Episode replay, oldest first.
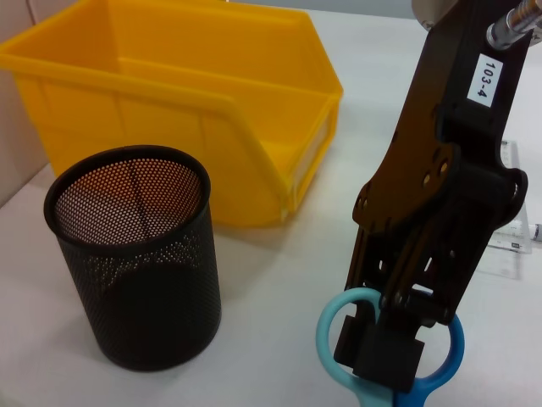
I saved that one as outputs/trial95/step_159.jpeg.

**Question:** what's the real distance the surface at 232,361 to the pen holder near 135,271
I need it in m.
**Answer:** 0.095 meters.

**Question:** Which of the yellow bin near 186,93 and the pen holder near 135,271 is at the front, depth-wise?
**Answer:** The pen holder.

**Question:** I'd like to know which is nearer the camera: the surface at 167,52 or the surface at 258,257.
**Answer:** The surface at 258,257.

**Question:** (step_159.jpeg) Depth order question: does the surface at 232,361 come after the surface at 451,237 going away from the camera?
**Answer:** Yes.

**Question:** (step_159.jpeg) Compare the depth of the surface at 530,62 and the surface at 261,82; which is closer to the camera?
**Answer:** The surface at 261,82.

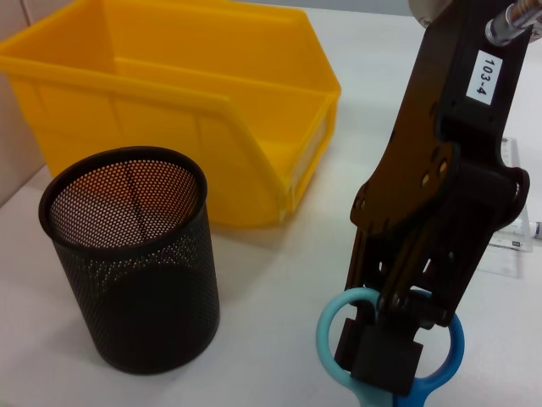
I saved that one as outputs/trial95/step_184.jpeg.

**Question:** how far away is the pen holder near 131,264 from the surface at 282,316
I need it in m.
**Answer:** 0.123 meters.

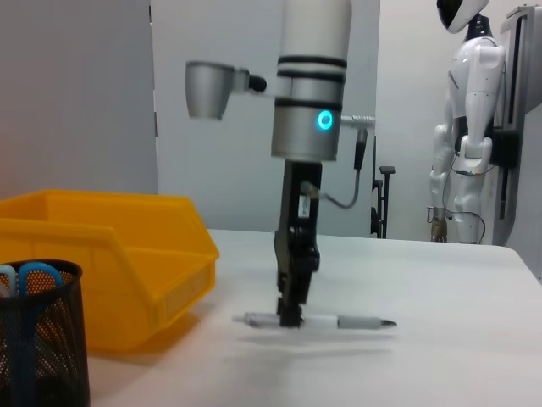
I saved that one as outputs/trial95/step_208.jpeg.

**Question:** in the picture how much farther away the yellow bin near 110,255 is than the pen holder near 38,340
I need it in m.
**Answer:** 0.091 meters.

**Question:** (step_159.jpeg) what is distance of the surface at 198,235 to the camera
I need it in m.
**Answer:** 0.263 meters.

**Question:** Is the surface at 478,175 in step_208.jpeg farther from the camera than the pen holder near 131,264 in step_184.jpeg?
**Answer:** Yes.

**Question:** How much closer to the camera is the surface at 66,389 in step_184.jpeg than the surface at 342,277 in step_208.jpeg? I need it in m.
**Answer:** 0.364 meters.

